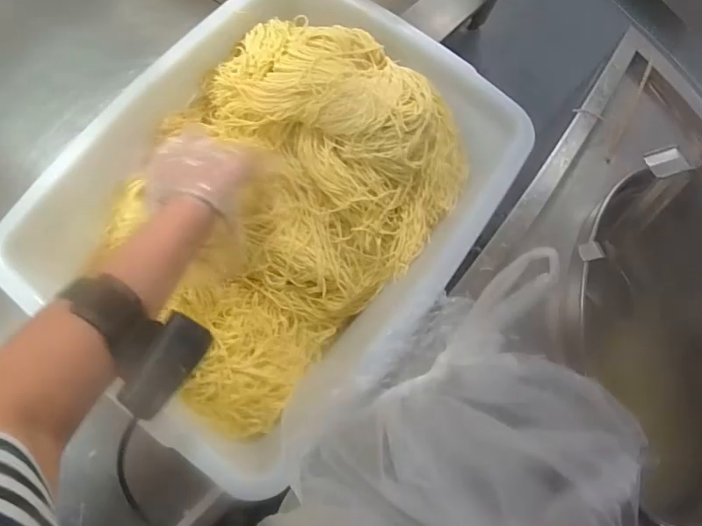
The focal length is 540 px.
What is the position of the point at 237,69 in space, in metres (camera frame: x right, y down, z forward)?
(-0.102, -0.192, 0.500)

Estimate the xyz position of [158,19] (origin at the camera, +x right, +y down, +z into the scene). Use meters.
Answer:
(-0.277, -0.392, 0.751)

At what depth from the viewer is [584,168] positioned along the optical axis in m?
0.714

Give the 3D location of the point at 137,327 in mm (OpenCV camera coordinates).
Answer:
(-134, 40, 321)

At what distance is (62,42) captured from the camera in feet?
2.208

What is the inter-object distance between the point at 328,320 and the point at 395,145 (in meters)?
0.183

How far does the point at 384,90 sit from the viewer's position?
46.9 cm

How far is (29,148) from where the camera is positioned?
1.848 feet

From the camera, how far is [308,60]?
1.533ft

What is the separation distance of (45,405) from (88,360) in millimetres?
40

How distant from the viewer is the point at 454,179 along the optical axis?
21.08 inches

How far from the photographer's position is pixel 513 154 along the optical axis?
0.513 meters

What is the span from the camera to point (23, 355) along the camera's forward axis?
10.11 inches

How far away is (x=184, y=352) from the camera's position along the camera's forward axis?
327 mm
